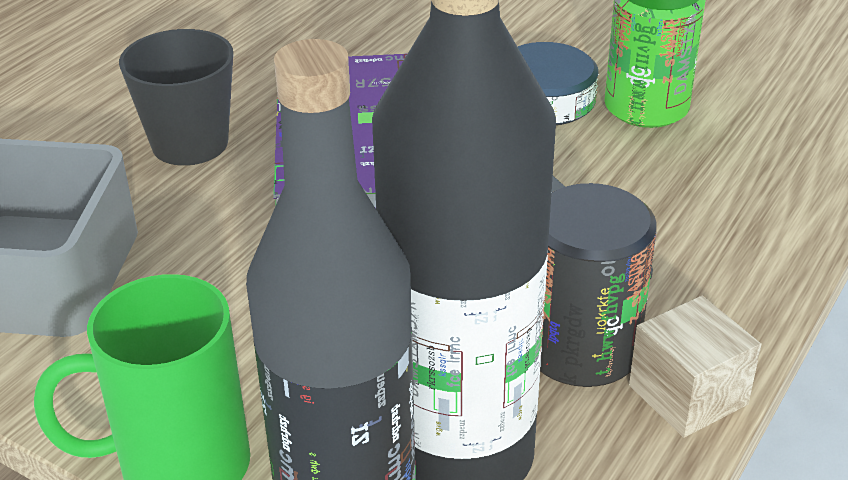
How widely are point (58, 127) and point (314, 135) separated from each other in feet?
1.871

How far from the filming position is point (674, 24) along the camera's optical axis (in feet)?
3.052

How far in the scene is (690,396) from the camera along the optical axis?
709 millimetres

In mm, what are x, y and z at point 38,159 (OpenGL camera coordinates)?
(-275, 58, -870)

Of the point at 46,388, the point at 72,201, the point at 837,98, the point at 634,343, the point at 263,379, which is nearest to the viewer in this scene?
the point at 263,379

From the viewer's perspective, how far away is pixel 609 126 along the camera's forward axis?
997 mm

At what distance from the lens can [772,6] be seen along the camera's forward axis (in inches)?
45.50

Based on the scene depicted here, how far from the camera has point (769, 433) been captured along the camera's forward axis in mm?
1743

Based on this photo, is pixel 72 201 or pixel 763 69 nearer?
pixel 72 201

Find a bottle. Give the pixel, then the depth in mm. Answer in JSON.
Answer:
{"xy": [330, 295], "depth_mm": 531}

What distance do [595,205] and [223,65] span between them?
0.338m

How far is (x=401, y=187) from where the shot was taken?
1.864 ft

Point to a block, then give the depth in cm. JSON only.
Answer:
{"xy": [693, 365], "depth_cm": 70.5}

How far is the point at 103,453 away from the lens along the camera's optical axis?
27.25 inches

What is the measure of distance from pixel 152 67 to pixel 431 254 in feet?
1.535

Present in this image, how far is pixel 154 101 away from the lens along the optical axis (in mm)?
914

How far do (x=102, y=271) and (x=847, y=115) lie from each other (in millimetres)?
608

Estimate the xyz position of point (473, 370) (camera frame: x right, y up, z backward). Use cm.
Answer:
(2.5, -6.7, -62.6)
